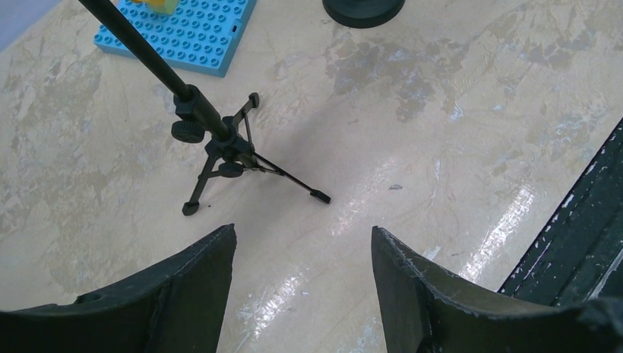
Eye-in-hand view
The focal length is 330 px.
Out of pixel (172, 280) and pixel (60, 166), which is closer in?
Answer:
pixel (172, 280)
Is pixel (374, 229) nearer to the point the photo was taken from than pixel (545, 283)? Write 1 for yes and 0 for no.
Answer:
1
distance from camera to pixel (488, 112) in millimetres? Digits only.
Answer:
365
How long would a straight line from pixel (447, 126) to pixel (545, 283) be in millimetres? Digits only.
Answer:
186
Between pixel (374, 229) and pixel (60, 166), how far is it in millimetres? Digits only.
Answer:
438
If I'm looking through this camera, how far away is pixel (575, 157) in millimetres? Digits only.
Answer:
338
